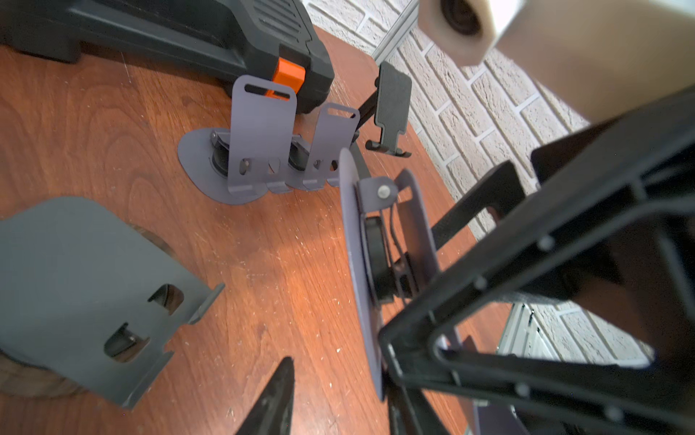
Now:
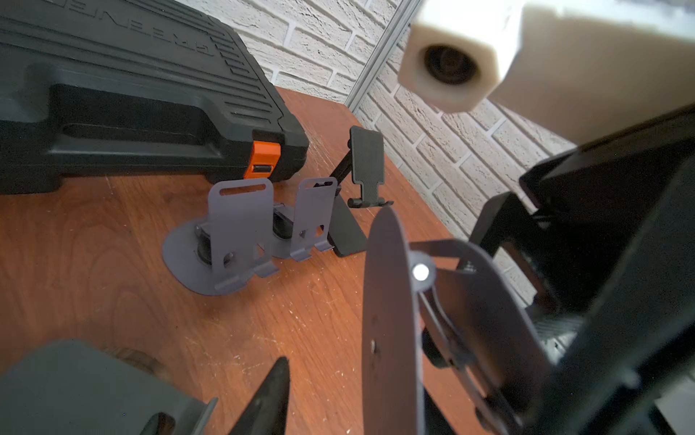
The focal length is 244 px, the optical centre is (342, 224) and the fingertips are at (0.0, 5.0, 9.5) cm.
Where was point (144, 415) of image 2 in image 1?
[156, 283]
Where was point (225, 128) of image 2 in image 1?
[252, 33]
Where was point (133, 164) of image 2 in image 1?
[155, 49]
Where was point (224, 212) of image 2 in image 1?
[247, 113]
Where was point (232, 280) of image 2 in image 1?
[246, 188]
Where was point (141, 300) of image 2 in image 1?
[155, 190]
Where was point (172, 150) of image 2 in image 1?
[196, 46]
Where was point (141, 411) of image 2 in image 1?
[153, 280]
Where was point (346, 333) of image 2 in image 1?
[347, 269]
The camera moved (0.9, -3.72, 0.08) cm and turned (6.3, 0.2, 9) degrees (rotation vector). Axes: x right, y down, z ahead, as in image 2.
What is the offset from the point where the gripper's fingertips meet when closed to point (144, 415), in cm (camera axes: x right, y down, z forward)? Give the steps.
Same point in image 1: (156, 283)
Lens distortion: small, but non-square pixels can throw off triangulation
Depth ≈ 14.1 cm
Right of the camera ≈ -11.5 cm
Down from the camera ≈ 10.4 cm
From the fingertips = (right, down, depth) - fingertips = (-11.5, 10.4, 14.1) - (0.0, 5.0, 9.5) = (-11.5, 5.4, 4.6) cm
Between the fingers? no
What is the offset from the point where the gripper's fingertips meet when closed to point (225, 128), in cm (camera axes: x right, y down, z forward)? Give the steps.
Same point in image 1: (252, 33)
Lens distortion: small, but non-square pixels can throw off triangulation
Depth ≈ 25.2 cm
Right of the camera ≈ -12.1 cm
Down from the camera ≈ -9.3 cm
From the fingertips = (right, down, depth) - fingertips = (-12.1, -9.3, 25.2) - (0.0, 5.0, 9.5) = (-12.1, -14.3, 15.7) cm
Between the fingers? no
